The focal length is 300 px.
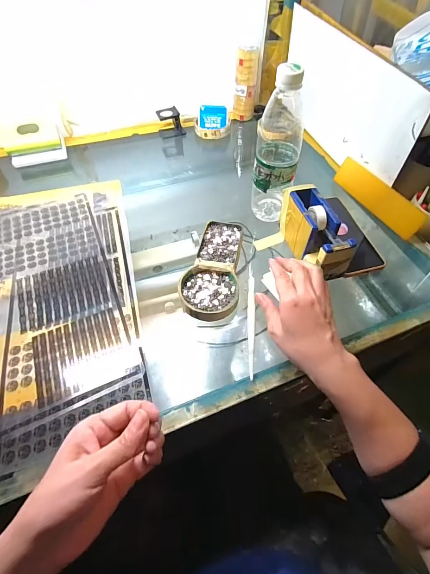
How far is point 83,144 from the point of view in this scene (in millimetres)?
684

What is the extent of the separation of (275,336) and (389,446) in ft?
0.498

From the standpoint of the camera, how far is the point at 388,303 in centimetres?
60.4

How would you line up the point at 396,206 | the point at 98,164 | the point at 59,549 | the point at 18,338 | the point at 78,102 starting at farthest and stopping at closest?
the point at 98,164 → the point at 78,102 → the point at 396,206 → the point at 18,338 → the point at 59,549

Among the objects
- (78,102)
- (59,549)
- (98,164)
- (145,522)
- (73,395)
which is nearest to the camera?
(59,549)

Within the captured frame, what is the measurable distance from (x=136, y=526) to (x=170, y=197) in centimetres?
69.8

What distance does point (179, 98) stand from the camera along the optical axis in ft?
2.283

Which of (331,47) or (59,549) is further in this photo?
(331,47)

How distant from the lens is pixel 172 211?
0.810 m

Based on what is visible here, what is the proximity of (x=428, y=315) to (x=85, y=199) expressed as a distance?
1.891ft

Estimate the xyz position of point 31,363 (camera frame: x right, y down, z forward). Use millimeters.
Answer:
(-214, 87, 379)

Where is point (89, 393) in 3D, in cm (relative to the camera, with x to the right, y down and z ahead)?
(-13.8, 11.6, 35.6)

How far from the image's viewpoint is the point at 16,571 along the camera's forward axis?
0.229 m

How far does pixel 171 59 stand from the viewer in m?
0.660

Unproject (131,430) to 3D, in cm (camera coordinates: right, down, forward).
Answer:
(-6.8, 11.8, 26.8)

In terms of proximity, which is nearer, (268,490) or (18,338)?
(18,338)

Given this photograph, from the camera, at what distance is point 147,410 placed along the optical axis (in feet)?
0.893

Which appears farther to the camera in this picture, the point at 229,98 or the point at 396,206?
the point at 229,98

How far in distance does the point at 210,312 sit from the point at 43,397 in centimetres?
20.6

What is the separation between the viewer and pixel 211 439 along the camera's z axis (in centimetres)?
60.8

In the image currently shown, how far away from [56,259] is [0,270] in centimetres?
7.7

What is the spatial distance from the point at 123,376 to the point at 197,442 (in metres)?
0.317

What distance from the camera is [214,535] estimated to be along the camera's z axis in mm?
548
